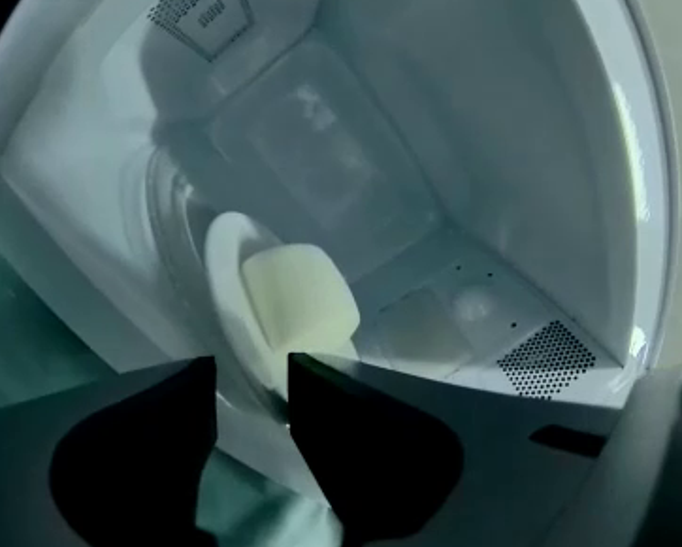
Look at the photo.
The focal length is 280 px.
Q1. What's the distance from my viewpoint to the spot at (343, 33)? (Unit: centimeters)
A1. 21.0 cm

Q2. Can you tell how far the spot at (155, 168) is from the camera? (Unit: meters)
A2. 0.132 m

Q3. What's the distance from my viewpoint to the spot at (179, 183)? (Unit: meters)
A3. 0.146 m

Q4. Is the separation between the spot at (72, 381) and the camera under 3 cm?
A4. No

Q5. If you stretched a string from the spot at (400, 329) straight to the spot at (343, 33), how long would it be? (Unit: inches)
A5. 11.2 in

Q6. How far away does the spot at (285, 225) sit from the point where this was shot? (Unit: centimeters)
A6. 33.8 cm

